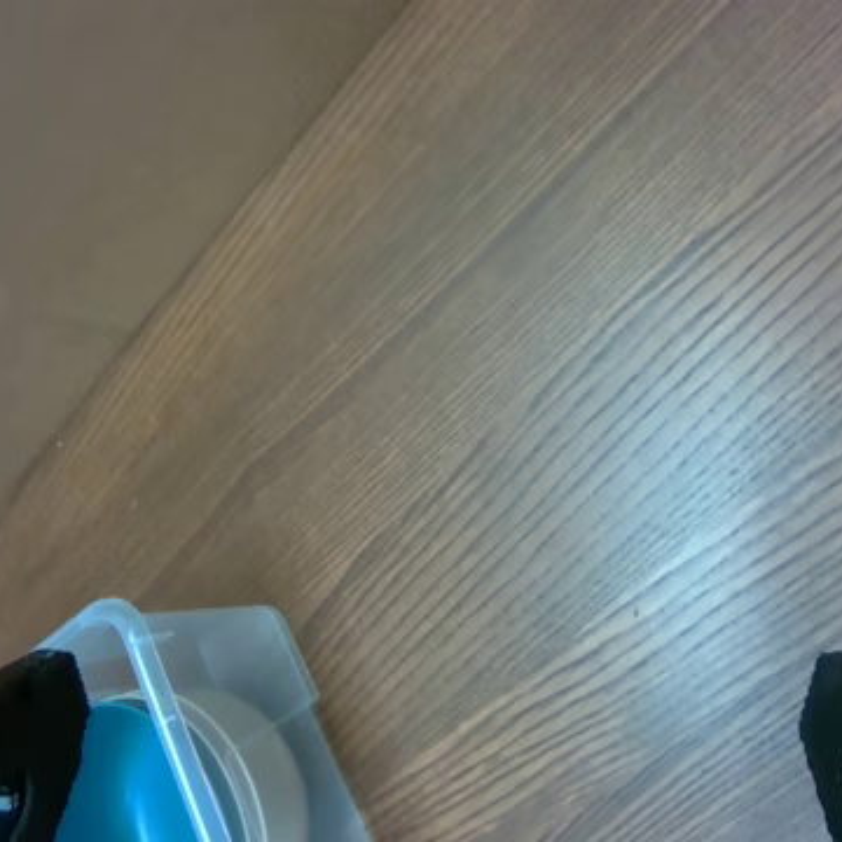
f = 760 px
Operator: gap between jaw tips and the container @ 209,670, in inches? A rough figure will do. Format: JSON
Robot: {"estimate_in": 16}
